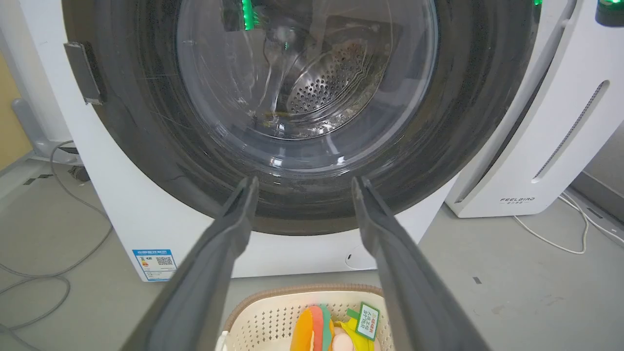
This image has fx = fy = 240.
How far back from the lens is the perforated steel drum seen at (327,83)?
Approximately 35.6 cm.
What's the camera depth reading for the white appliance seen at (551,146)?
Approximately 62.8 cm.
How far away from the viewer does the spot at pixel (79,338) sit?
Approximately 42.5 cm.
